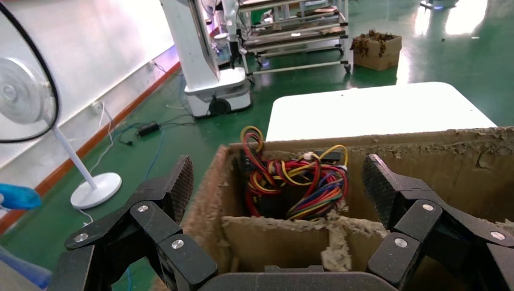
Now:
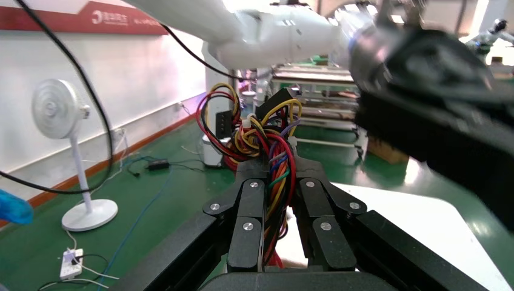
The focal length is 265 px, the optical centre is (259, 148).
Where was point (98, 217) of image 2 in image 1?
[104, 190]
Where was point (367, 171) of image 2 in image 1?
[357, 84]
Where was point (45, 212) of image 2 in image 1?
[52, 199]
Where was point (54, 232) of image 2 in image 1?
[67, 213]
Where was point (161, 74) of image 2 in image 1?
[121, 34]
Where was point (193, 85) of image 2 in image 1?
[160, 39]
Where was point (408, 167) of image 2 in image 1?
[398, 71]
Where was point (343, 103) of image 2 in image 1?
[321, 19]
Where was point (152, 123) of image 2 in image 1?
[129, 90]
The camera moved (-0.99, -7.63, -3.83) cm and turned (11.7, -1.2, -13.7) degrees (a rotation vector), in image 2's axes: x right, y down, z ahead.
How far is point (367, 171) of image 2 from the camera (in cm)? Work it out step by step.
Match in image 1: (357, 84)
Lens distortion: small
Without the rotation = (357, 84) rotated by (-11.7, 1.2, 13.7) degrees = (367, 164)
Disparity in y = 164 − 171 = -7 px, too small to triangulate
Depth by eye ≈ 266.0 cm
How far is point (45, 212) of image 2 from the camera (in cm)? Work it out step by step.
Match in image 1: (52, 199)
Lens distortion: small
Without the rotation = (52, 199) rotated by (-11.7, 1.2, 13.7) degrees = (40, 203)
Disparity in y = 203 − 212 = -9 px, too small to triangulate
Depth by eye ≈ 199.3 cm
